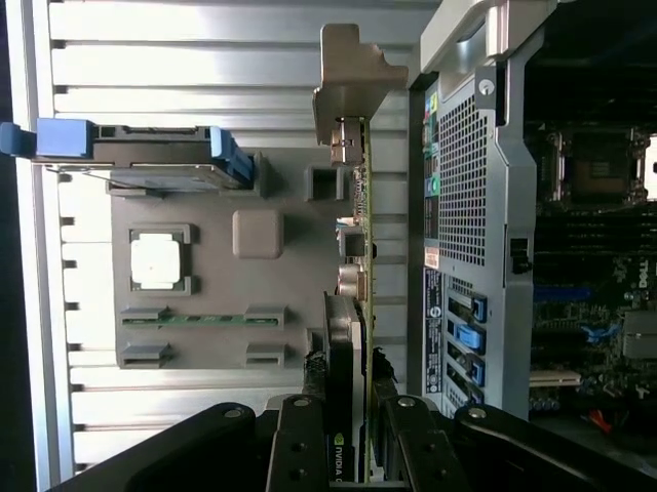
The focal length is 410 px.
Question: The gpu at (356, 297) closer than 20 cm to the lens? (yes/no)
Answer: yes

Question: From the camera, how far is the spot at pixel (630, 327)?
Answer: about 38.4 cm

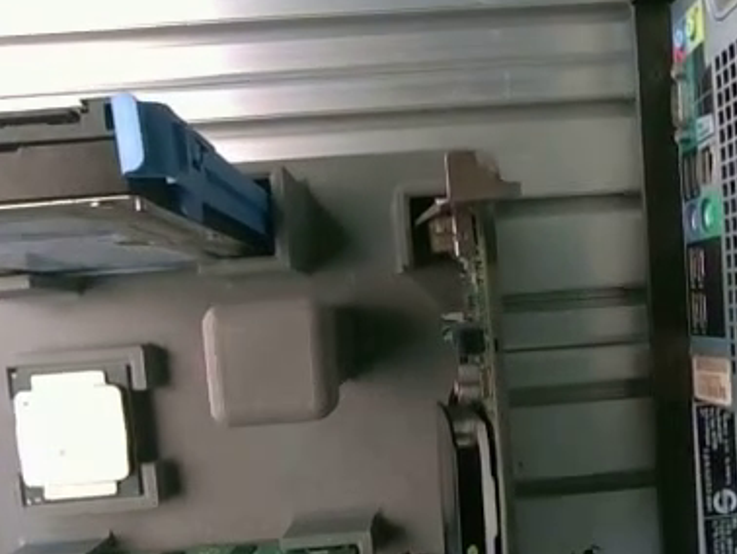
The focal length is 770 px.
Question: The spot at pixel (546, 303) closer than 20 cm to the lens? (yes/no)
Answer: no

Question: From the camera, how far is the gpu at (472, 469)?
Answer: about 23.8 cm

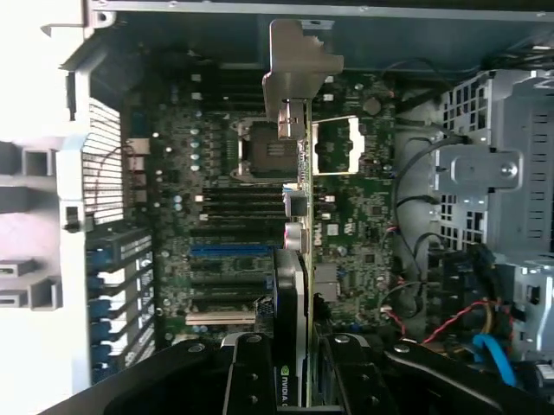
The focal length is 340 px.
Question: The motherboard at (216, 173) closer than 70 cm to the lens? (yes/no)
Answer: yes

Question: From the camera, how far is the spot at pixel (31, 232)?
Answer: about 40.4 cm

